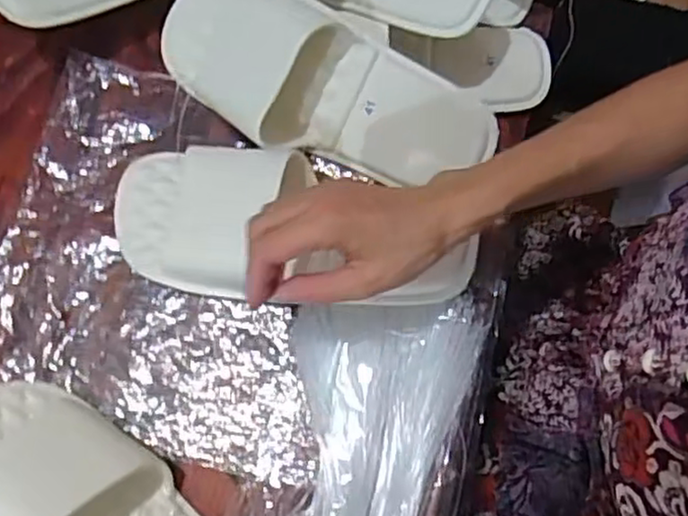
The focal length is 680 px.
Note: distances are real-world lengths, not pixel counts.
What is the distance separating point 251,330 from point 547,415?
240 millimetres

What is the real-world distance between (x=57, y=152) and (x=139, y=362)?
18.8 centimetres

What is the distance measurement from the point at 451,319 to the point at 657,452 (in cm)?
21.1

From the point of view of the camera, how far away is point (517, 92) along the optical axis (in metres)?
0.560

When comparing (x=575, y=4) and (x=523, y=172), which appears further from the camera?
(x=575, y=4)

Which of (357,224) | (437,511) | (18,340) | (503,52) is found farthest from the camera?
(503,52)

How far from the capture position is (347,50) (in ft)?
1.713

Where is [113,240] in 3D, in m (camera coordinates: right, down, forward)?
(-0.175, -0.012, 0.536)

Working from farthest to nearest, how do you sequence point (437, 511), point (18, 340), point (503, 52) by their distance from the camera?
point (503, 52)
point (18, 340)
point (437, 511)

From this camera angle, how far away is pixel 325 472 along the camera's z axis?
0.464 metres

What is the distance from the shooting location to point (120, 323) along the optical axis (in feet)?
1.684

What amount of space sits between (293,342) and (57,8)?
319 millimetres

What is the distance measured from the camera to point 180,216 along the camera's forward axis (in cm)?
53.0

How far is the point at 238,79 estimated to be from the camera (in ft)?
1.829

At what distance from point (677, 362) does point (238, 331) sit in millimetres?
309

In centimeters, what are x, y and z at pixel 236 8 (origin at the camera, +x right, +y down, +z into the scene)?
(-8.3, -19.5, 54.6)

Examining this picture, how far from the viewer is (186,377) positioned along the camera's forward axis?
0.501 meters

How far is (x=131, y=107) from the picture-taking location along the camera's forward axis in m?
0.581

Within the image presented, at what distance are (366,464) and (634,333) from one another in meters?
0.199

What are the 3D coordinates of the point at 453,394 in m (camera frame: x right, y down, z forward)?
(0.079, 0.098, 0.477)

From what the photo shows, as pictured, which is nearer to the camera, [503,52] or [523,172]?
[523,172]

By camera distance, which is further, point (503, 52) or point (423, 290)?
point (503, 52)

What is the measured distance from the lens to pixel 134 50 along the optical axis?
1.996 feet
